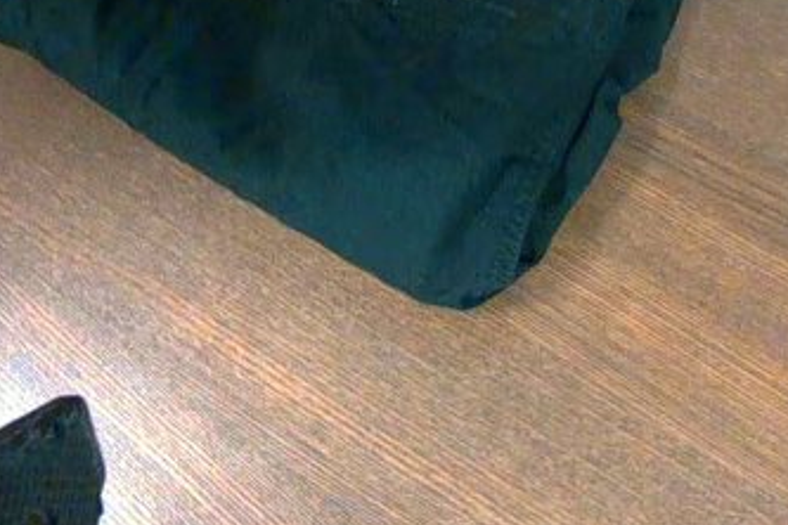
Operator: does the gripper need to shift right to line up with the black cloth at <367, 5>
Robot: no
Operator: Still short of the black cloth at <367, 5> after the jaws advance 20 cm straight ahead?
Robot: yes
